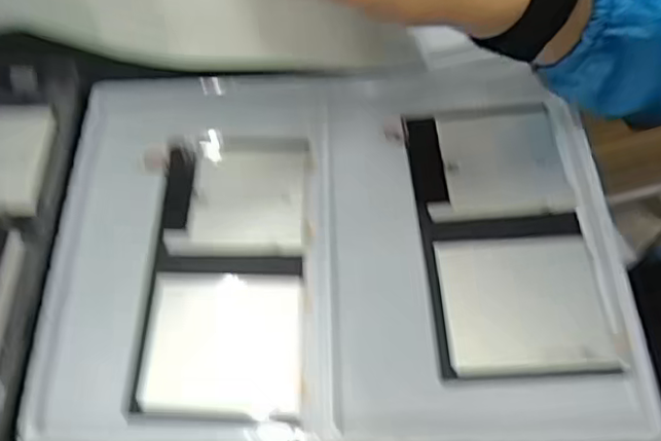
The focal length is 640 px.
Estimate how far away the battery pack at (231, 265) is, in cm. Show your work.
Endpoints: (228, 140), (219, 419)
Physical size ≈ 16.3 cm
Size in the image = √((228 − 219)² + (419 − 140)²) = 279 px
Distance from the camera = focal length × physical size ÷ size in the image = 640 × 16.3 ÷ 279 = 37.4 cm
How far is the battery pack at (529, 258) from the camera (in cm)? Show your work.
Endpoints: (496, 109), (538, 375)
Physical size ≈ 15.7 cm
Size in the image = √((538 − 496)² + (375 − 109)²) = 269 px
Distance from the camera = focal length × physical size ÷ size in the image = 640 × 15.7 ÷ 269 = 37.4 cm
